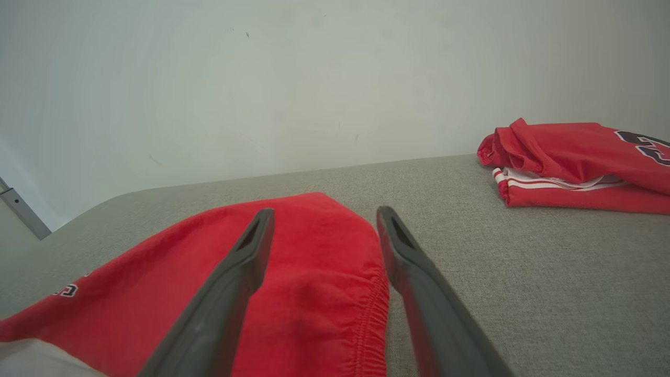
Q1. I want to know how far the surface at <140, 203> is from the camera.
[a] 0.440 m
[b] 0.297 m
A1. [a] 0.440 m

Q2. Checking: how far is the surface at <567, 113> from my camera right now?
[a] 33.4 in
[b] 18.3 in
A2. [b] 18.3 in

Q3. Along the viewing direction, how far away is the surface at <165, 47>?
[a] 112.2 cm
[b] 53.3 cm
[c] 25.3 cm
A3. [b] 53.3 cm

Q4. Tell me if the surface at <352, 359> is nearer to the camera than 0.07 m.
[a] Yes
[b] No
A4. [b] No

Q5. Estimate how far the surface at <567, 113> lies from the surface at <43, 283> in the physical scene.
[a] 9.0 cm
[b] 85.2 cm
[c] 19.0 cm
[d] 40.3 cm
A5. [b] 85.2 cm

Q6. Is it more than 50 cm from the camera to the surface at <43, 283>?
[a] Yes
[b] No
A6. [b] No

